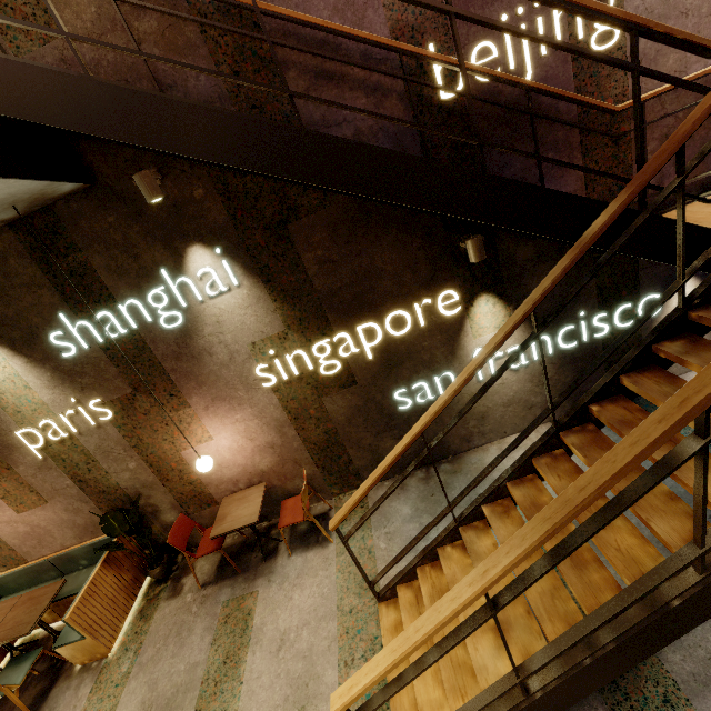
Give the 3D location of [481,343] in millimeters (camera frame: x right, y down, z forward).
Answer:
(1532, -142, 4320)

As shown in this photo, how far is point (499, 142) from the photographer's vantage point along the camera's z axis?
3.47 metres

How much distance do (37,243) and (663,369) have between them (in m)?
5.57

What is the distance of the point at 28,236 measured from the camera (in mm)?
3500

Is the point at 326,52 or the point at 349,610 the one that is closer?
the point at 326,52

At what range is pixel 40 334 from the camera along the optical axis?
3.90m

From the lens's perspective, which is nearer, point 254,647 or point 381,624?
point 381,624

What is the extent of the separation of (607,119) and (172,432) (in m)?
5.87

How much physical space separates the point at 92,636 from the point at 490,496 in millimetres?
4855

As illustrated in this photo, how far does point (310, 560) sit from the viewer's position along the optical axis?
4.39 metres

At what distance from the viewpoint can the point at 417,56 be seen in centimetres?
300

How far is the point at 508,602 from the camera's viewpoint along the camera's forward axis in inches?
66.0

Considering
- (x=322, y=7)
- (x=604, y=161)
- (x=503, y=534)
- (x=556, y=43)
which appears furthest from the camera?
(x=604, y=161)

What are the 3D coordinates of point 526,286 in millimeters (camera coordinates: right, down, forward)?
(1951, -794, 4066)

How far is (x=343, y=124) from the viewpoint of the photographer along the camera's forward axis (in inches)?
131

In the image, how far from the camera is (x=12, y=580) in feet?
17.1

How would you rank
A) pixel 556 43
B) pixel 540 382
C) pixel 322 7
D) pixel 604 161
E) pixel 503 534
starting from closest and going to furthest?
pixel 556 43, pixel 503 534, pixel 322 7, pixel 604 161, pixel 540 382

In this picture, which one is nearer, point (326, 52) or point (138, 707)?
point (326, 52)

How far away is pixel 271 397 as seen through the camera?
4406mm

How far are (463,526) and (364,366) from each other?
6.58 feet

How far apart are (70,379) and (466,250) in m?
4.73

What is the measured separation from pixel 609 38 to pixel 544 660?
4842mm

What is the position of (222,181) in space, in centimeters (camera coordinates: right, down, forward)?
(-128, -168, 343)
